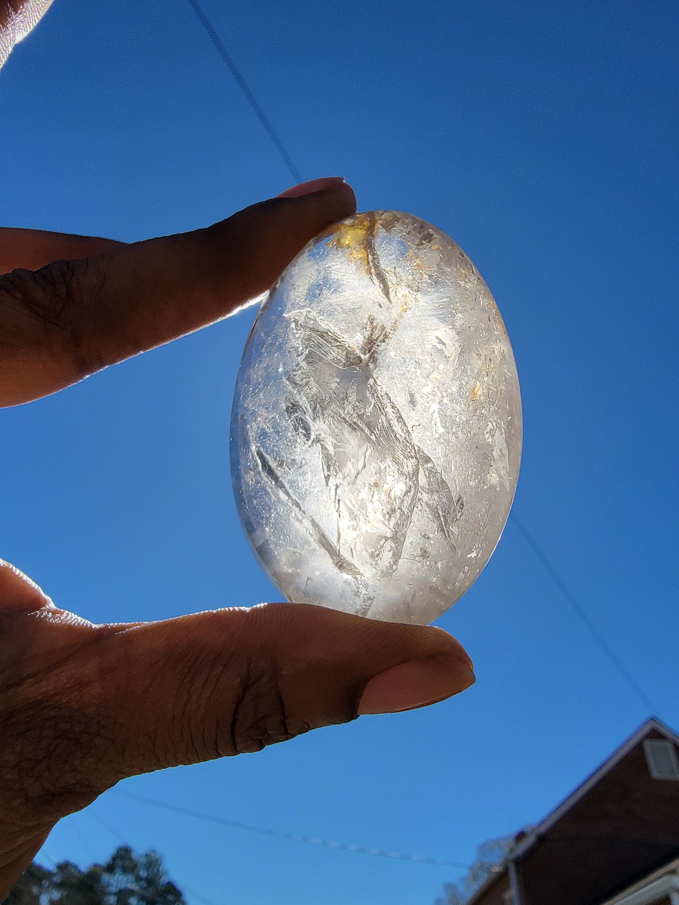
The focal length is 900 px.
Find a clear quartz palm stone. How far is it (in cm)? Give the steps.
Pixel: (376, 421)
Edge pixels: (372, 616), (386, 211)
Size in pixels = √((386 - 372)² + (616 - 211)²) = 405 px
True size ≈ 6.4 cm
Depth = focal length · true size / size in pixels = 900 · 6.4 / 405 = 14.2 cm
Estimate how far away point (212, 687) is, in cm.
10.9
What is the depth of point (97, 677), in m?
0.107
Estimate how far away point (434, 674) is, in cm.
10.6
